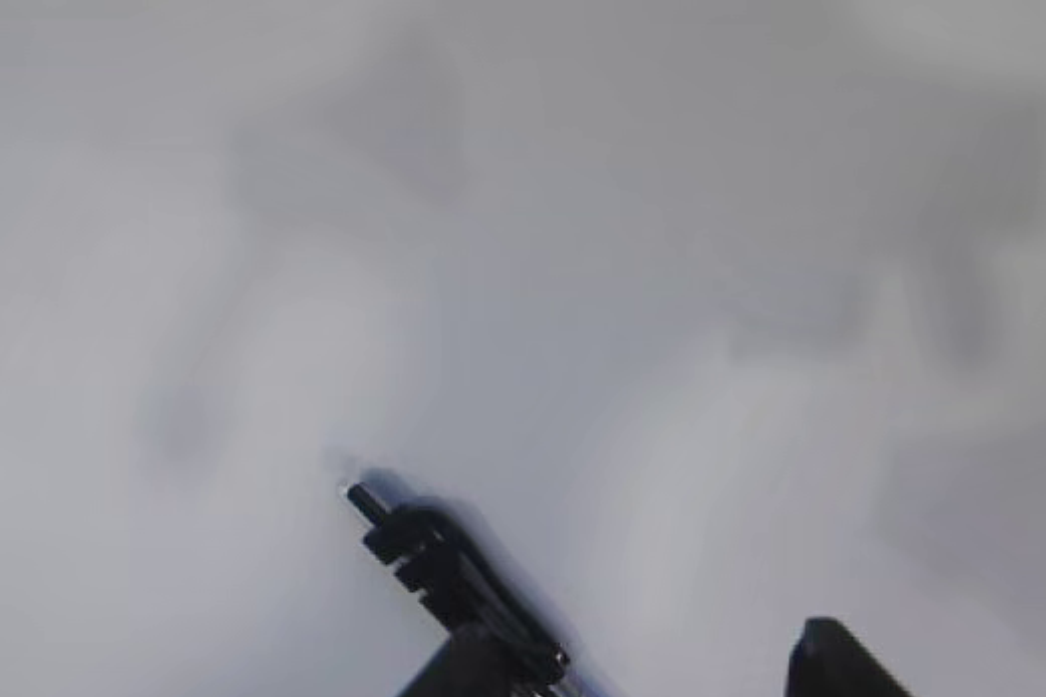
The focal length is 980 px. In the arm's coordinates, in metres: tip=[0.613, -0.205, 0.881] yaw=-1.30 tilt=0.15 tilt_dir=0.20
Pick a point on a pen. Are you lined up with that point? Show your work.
Pen: at (416, 537)
Where the gripper would land: (624, 451)
Gap right in the picture ≈ -0.043 m
Gap up in the picture ≈ -0.015 m
Picture right, in the arm's axes = (cos(yaw), sin(yaw)) = (cos(-1.30), sin(-1.30)) = (0.267, -0.964)
Picture up, in the arm's axes = (-sin(yaw), cos(yaw)) = (0.964, 0.267)
Move = gap right · picture right + gap up · picture up = -0.043 · (0.267, -0.964) + (-0.015) · (0.964, 0.267) = (-0.026, 0.037) m
Goal = tip + move = (0.613, -0.205) + (-0.026, 0.037) = (0.587, -0.168) m
Length of the move = √((-0.026)² + 0.037²) = 0.045 m
Lined up (within 0.02 m)? 0.045 ≥ 0.02, so no
